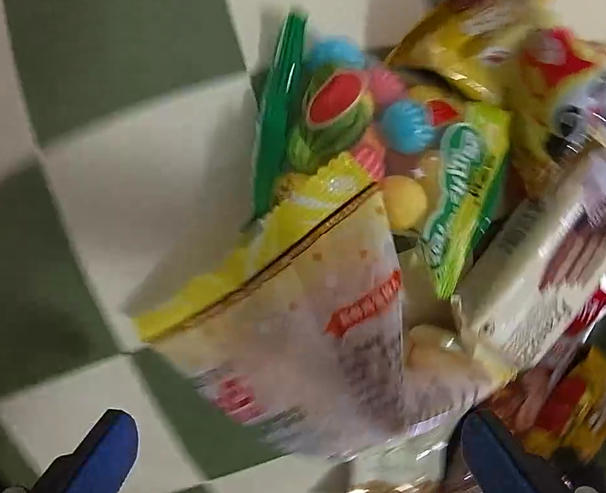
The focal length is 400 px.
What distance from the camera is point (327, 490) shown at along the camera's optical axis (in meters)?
0.186

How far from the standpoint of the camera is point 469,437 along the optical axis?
10.0cm

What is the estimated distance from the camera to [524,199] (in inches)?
6.13

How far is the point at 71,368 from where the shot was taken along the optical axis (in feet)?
0.415

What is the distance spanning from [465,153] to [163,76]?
0.336 ft

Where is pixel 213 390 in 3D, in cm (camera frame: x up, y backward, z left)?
(-4.7, -12.1, 2.9)

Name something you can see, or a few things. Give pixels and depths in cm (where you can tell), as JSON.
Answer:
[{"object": "green-and-cream checkered bench", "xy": [51, 71], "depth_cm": 10.1}, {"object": "pale yellow bag", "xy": [296, 310]}, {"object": "green candy bag", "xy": [360, 129], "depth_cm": 11.4}]

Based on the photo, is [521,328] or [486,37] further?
[521,328]

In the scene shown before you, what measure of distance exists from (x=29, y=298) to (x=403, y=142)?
137mm

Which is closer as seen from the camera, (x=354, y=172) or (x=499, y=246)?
(x=354, y=172)

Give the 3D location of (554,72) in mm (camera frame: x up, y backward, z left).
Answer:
(63, -108, -85)

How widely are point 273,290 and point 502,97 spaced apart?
109 mm

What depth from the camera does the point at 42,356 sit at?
0.398 ft

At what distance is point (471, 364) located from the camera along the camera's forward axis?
0.146 meters

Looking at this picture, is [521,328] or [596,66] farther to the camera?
[521,328]

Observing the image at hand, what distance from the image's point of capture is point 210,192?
0.129m

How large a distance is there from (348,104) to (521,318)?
0.359 ft

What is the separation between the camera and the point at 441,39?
0.388 feet
